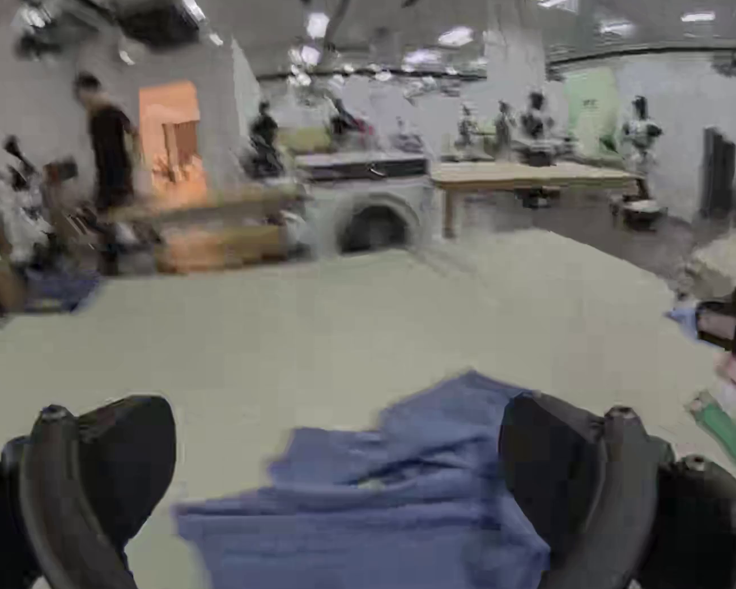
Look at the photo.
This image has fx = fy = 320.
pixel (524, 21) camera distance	448 cm.
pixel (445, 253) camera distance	104 cm.
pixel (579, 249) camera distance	103 cm.
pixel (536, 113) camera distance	349 cm.
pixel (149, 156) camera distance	483 cm.
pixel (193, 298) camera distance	80 cm.
